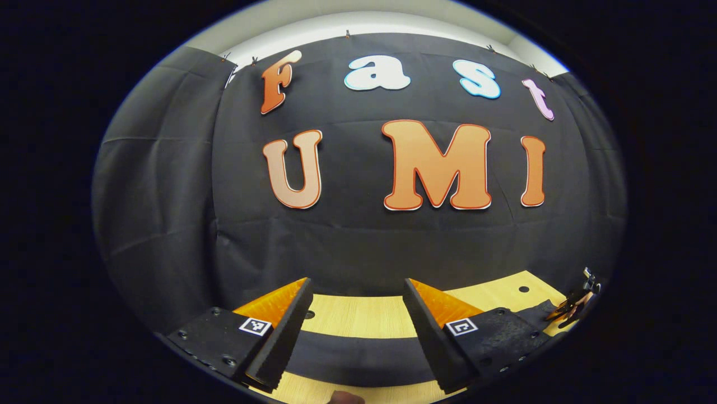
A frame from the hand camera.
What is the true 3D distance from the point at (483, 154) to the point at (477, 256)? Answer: 397 millimeters
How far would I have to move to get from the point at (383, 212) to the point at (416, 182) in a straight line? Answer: 145 millimeters
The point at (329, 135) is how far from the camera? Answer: 551 millimeters
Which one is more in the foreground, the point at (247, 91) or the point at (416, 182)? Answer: The point at (416, 182)
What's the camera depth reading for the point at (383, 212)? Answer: 556 millimeters
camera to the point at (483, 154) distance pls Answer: 439 millimeters
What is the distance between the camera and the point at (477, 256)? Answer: 521 millimeters
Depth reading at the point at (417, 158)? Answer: 494 millimeters
